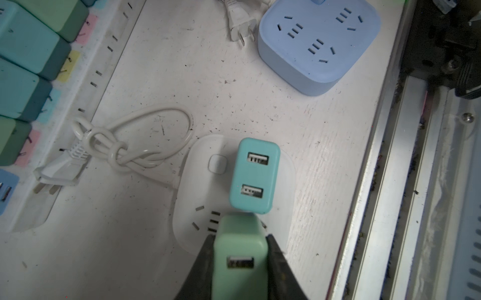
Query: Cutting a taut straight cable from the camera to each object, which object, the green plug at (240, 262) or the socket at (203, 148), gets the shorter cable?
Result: the green plug
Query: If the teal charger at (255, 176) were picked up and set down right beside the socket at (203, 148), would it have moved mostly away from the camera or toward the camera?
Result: away from the camera
